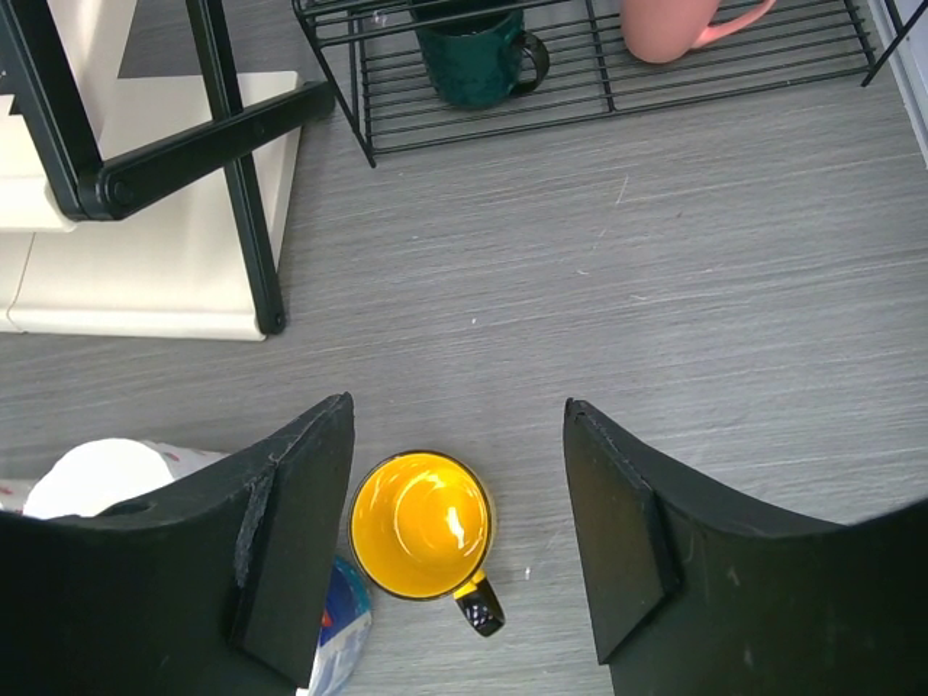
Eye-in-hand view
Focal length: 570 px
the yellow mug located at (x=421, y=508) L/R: Left.
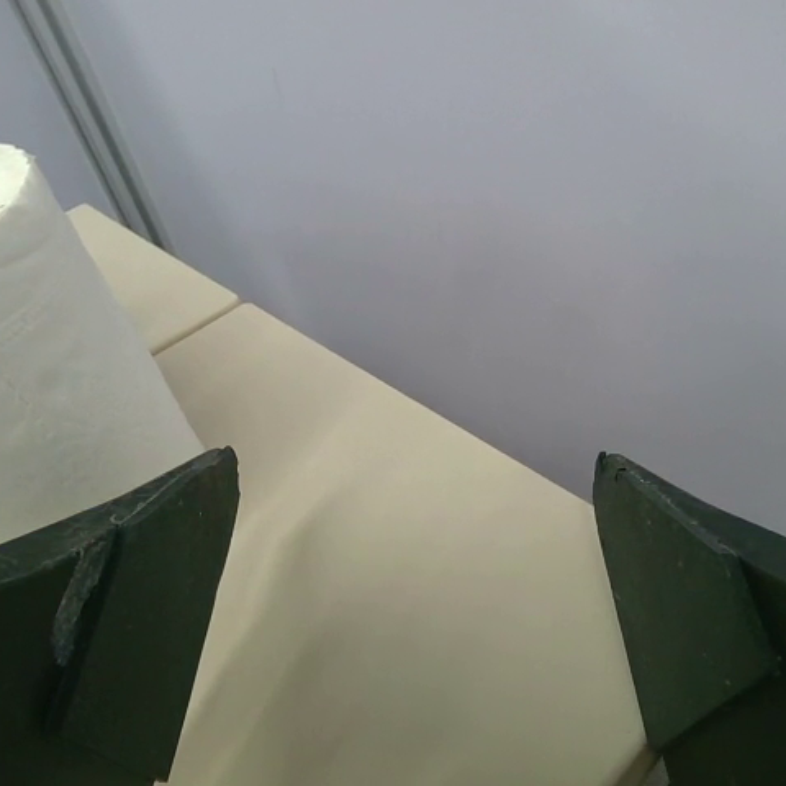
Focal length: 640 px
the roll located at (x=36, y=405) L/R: Left.
